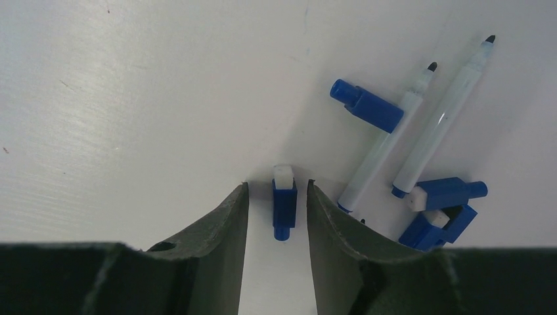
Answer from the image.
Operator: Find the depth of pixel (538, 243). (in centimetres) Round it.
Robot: Approximately 18 centimetres.
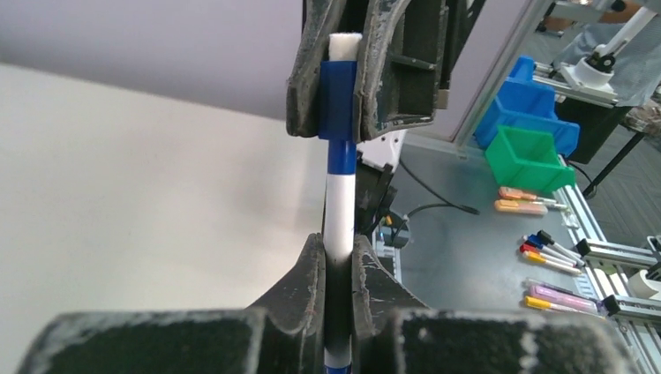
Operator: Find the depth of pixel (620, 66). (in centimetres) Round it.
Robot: Approximately 118 centimetres.
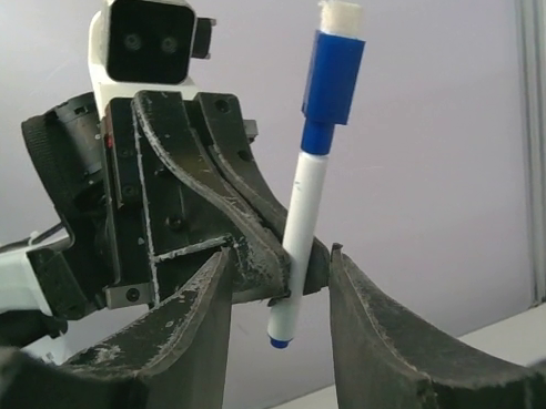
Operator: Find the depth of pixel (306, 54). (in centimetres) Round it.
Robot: Approximately 73 centimetres.
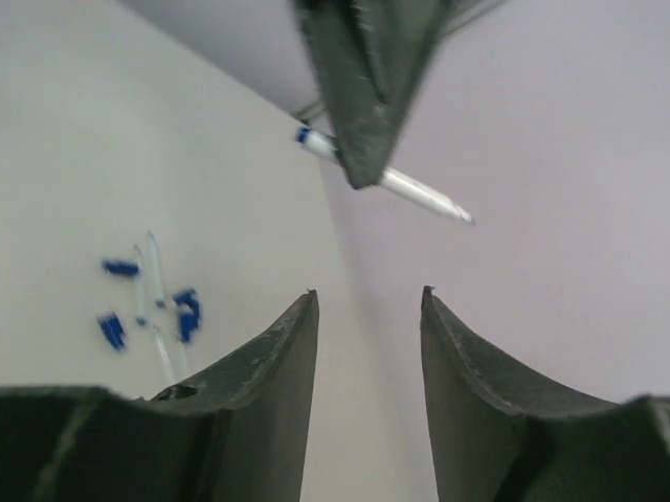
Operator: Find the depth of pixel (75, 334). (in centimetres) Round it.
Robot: Approximately 41 centimetres.
